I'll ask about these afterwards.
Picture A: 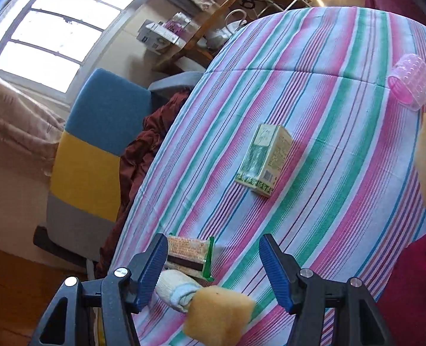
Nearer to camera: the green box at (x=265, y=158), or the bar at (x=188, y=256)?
The green box.
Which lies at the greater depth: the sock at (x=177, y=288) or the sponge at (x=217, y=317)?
The sock.
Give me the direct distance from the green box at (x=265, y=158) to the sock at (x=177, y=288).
Around 0.161 metres.
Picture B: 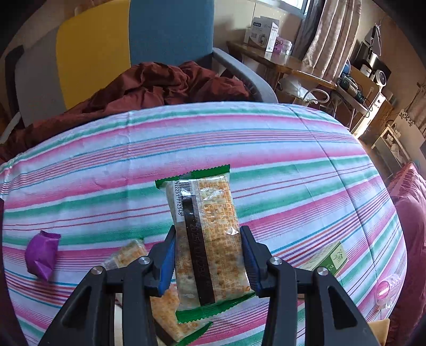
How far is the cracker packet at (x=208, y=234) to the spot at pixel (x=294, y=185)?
Around 0.151 metres.
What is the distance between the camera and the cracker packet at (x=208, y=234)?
Around 0.104 metres.
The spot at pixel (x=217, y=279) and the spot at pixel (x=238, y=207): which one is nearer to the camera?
The spot at pixel (x=217, y=279).
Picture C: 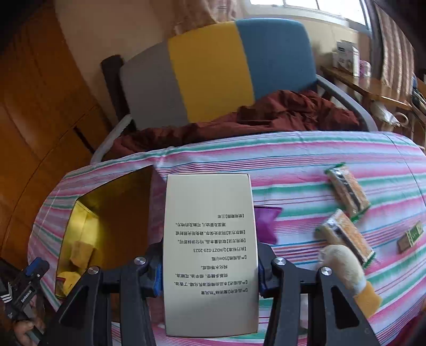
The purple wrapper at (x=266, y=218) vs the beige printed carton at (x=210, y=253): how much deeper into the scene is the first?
Around 0.130 metres.
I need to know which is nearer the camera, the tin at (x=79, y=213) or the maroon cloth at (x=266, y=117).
The tin.
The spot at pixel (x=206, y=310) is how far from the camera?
Around 0.063 metres.
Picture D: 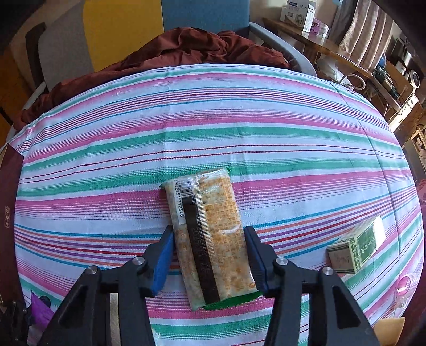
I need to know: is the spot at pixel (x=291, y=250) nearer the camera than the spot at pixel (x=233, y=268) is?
No.
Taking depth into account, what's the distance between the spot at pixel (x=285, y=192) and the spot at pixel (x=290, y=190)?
Around 0.005 metres.
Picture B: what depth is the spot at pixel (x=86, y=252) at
Around 0.126 metres.
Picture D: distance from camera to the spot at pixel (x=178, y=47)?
Around 0.288 metres.
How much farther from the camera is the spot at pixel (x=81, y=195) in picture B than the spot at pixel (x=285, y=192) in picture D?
0.021 metres.
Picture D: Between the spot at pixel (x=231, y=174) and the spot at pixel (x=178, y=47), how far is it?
Around 0.373 metres.
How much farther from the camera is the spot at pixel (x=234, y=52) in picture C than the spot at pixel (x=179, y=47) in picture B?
0.086 metres.
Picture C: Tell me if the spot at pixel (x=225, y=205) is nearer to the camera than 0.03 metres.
No.
